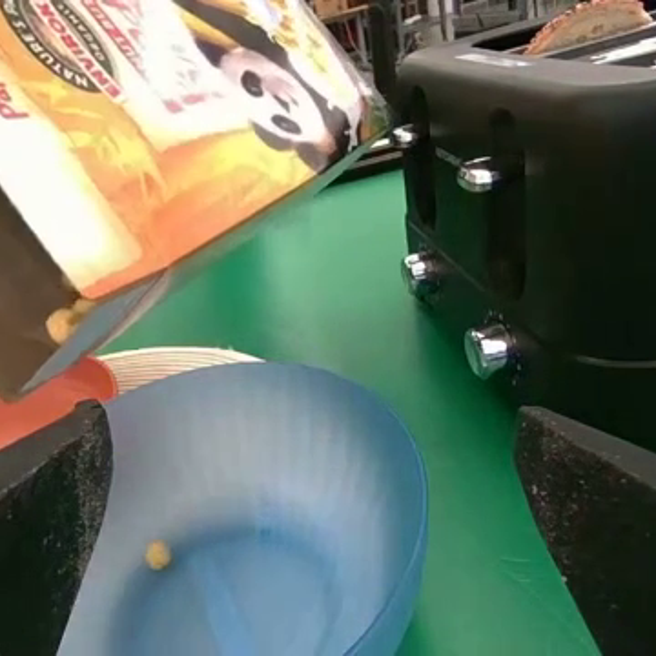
Along where the gripper points, the separation between its tips and the blue bowl @ (256, 502) is 133 mm.
The alignment correction needed for the blue bowl @ (256, 502) in the gripper's own frame is 10 mm left and 115 mm down.
